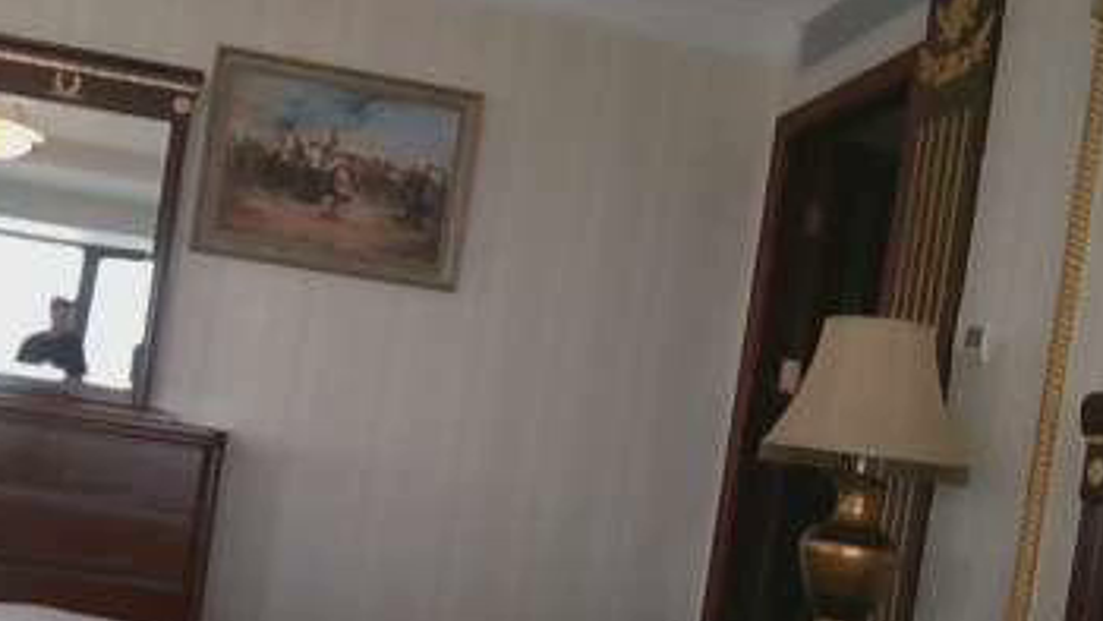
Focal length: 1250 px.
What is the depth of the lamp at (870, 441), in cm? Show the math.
Real size ≈ 57.7 cm
Edge pixels: (800, 575), (929, 329)
Size in the image = sqrt((929 - 800)^2 + (575 - 329)^2) = 278 px
Distance = focal length * real size / size in the image = 1250 * 57.7 / 278 = 259.4 cm
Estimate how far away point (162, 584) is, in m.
3.160
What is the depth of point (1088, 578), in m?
2.132
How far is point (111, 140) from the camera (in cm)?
350.6
